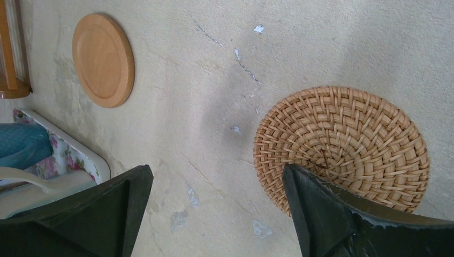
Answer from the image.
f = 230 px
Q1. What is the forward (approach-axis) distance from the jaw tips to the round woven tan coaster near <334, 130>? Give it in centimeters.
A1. ~0.9 centimeters

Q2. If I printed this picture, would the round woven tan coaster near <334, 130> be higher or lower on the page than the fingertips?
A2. higher

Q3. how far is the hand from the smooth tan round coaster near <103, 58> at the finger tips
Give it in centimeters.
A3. ~16.7 centimeters

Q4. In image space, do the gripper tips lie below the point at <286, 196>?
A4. no

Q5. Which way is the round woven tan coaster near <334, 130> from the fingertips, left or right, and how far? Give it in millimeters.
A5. 69 millimeters to the right

